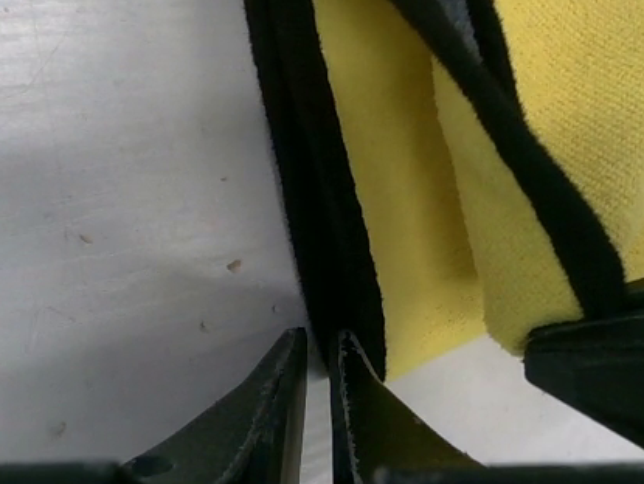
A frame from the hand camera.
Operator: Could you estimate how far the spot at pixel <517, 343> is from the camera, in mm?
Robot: 130 millimetres
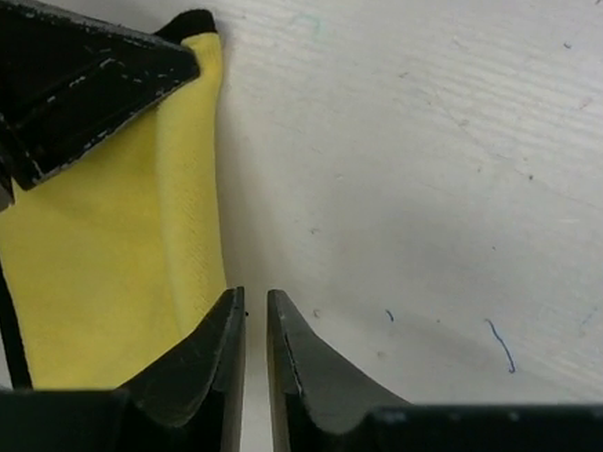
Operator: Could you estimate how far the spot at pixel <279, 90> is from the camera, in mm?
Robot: 231 millimetres
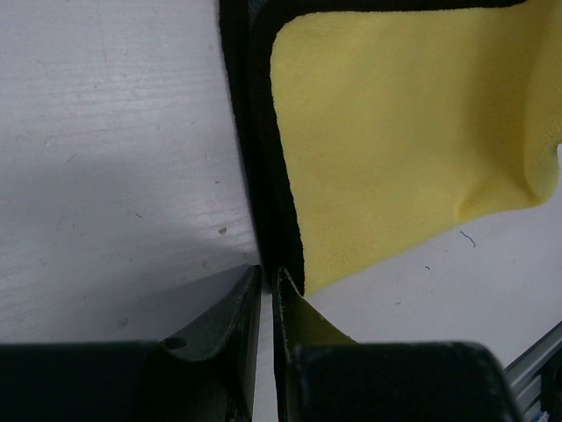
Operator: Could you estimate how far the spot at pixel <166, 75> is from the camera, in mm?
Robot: 123 millimetres
